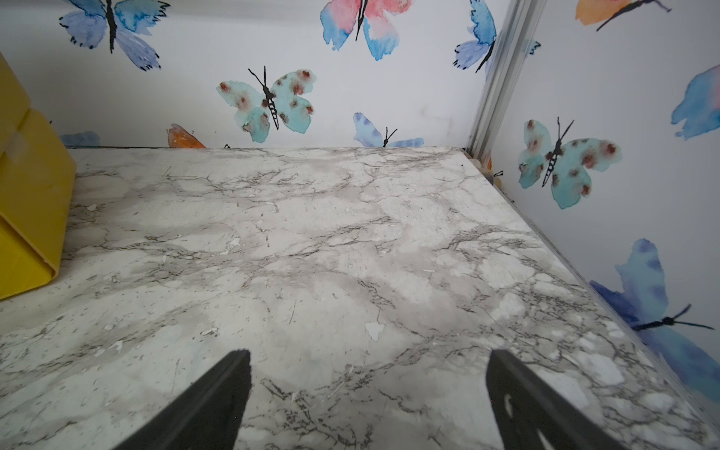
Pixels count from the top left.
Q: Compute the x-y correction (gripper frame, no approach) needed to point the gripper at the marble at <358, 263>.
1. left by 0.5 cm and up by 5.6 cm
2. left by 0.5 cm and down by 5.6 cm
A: 2
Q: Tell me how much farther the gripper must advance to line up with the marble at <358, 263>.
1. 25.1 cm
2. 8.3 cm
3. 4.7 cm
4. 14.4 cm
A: 4
